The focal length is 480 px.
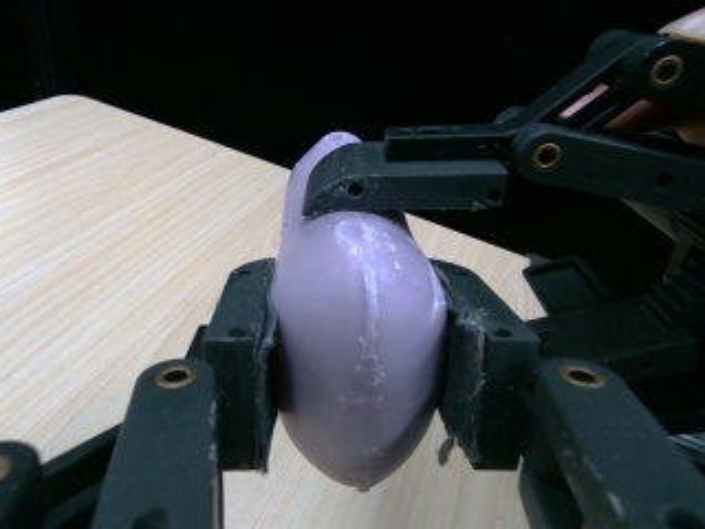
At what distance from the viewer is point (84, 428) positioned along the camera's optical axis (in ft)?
0.753

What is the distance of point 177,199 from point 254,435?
15.04 inches

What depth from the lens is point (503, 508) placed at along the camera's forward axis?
0.249 m

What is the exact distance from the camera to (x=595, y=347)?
12.4 cm

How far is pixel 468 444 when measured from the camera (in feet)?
0.256

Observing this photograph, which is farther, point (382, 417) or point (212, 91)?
point (212, 91)

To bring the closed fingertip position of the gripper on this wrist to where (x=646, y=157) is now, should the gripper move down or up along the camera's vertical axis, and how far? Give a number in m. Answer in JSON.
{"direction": "up", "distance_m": 0.028}

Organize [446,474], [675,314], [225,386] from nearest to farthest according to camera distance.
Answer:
1. [225,386]
2. [675,314]
3. [446,474]

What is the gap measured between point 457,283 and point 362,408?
3.4cm

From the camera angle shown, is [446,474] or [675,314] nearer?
[675,314]

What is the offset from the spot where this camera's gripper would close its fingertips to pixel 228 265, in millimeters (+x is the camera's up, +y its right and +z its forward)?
(7, -95, 243)

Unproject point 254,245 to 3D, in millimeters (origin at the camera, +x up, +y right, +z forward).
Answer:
(15, -80, 384)

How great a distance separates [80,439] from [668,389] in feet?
0.795

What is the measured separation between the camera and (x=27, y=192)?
0.379 metres

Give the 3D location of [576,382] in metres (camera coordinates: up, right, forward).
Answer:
(-0.016, 0.030, 0.068)

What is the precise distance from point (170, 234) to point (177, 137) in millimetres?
193

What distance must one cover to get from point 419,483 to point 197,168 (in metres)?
0.360

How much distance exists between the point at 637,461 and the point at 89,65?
1.563 metres

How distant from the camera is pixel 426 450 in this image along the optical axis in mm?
266

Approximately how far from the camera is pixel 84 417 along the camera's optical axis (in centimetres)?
23.5

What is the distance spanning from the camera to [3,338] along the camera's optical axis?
260 mm

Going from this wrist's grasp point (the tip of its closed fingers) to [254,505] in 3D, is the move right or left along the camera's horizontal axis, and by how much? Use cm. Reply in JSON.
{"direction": "left", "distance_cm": 4.6}

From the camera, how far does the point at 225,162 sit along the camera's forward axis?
49.4cm

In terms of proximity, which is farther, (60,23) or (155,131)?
(60,23)

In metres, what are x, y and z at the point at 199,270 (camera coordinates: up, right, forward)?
(-0.004, -0.114, 0.346)

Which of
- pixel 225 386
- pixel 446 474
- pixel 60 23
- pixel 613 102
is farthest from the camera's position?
pixel 60 23

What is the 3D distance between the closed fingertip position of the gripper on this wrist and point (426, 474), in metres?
0.179
